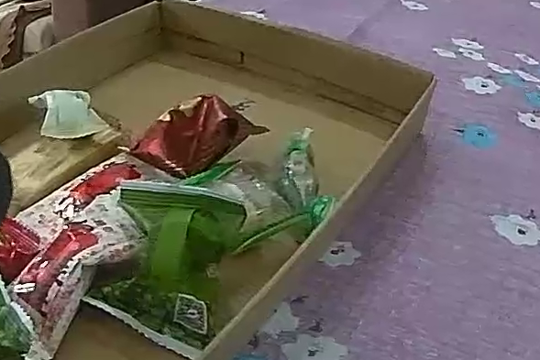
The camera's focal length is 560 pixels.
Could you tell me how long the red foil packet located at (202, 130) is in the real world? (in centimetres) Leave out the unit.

4.5

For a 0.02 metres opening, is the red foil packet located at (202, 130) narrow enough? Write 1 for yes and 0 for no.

0

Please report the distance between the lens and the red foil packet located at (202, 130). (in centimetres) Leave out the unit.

24.9

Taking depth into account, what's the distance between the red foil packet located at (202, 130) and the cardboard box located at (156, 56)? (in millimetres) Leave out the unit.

154

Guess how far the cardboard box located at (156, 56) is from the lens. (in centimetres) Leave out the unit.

37.4

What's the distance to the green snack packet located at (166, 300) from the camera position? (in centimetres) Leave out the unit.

19.4

